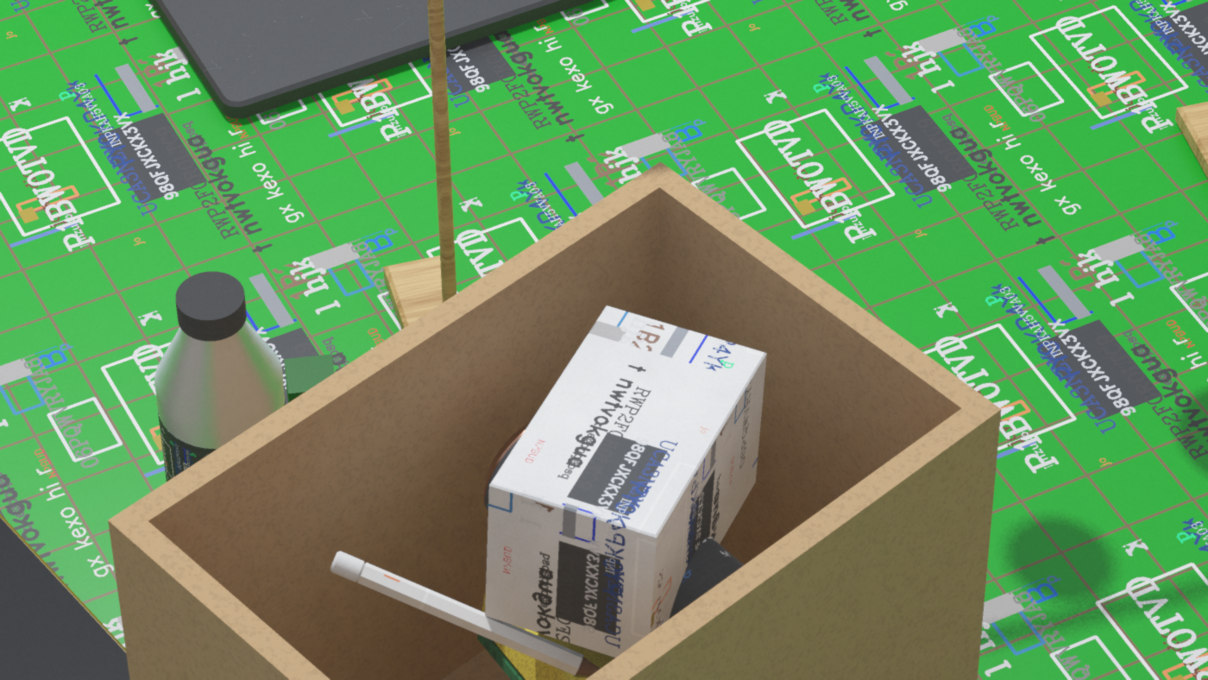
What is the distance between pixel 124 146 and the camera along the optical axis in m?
2.122

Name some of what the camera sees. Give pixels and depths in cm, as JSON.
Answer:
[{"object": "pencil", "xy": [462, 614], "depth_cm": 169.8}]

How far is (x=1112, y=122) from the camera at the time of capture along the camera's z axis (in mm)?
2129

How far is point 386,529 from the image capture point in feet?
5.820

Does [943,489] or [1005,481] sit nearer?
[943,489]

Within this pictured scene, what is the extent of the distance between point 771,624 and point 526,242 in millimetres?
464

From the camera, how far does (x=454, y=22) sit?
85.36 inches

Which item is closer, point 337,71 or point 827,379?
point 827,379

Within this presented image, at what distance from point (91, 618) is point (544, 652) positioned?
283 mm

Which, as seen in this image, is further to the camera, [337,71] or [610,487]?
[337,71]

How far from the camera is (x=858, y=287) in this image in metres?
2.048

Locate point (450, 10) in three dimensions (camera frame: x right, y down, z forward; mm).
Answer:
(-80, -171, 2175)

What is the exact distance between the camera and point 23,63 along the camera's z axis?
216.7 cm

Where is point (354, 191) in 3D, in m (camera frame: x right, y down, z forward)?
(-0.125, -0.075, 2.098)

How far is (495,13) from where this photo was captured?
7.130ft

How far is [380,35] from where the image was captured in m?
2.162

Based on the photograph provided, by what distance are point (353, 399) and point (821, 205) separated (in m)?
0.448

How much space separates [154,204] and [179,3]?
0.140 m
